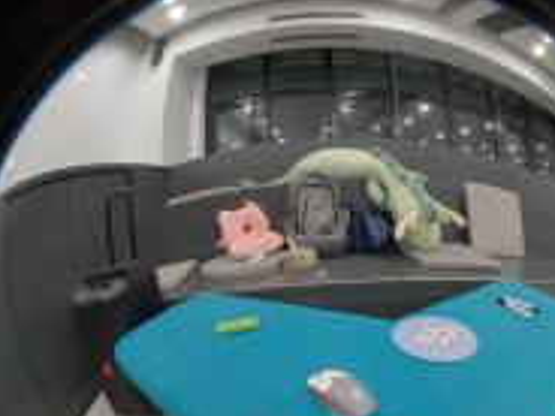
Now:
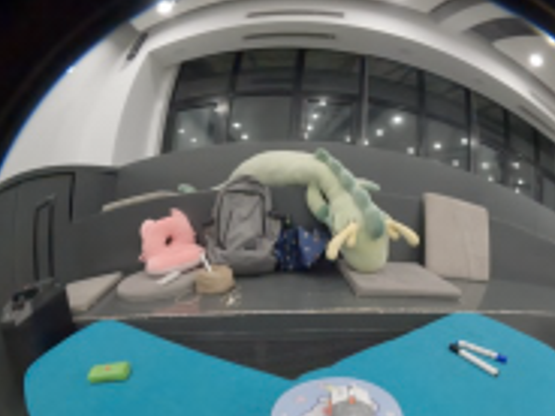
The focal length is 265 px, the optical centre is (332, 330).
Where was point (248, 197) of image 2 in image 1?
[319, 190]
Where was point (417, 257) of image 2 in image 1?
[463, 238]
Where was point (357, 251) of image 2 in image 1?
[417, 233]
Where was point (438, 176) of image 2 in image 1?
[473, 164]
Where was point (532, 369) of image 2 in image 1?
out of view
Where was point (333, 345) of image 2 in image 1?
[407, 307]
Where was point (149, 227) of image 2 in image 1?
[226, 217]
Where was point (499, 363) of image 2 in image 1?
[534, 312]
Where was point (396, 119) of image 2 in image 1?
[423, 107]
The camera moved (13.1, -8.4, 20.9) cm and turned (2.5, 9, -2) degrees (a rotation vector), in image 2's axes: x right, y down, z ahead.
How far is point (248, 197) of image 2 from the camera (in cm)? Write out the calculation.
Same point in image 1: (319, 190)
Lens distortion: too large to triangulate
Estimated depth: about 100.8 cm
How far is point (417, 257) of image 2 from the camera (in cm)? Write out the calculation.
Same point in image 1: (463, 238)
Lens distortion: too large to triangulate
Estimated depth: about 141.8 cm
